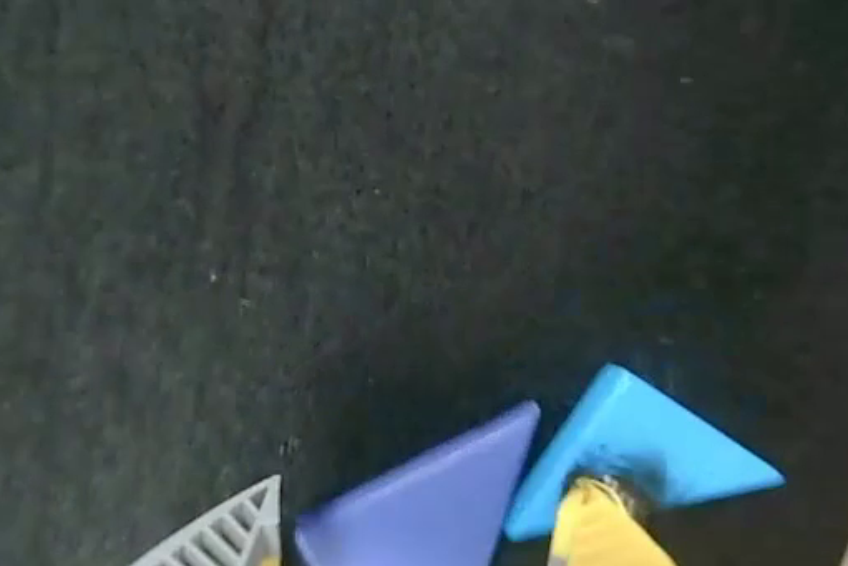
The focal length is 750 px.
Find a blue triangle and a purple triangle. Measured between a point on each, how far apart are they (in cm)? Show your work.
Blue triangle: pixel (649, 453), depth ≈ 12.5 cm
Purple triangle: pixel (419, 560), depth ≈ 12.4 cm
Offset in the image plane ≈ 4.2 cm
Depth offset = 12.5 - 12.4 = 0.1 cm
Straight-line distance = sqrt(offset in the image plane^2 + depth offset^2) = sqrt(4.2^2 + 0.1^2) = 4.2 cm
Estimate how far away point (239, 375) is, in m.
0.13
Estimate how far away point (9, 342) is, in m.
0.13
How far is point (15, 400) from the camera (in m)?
0.13
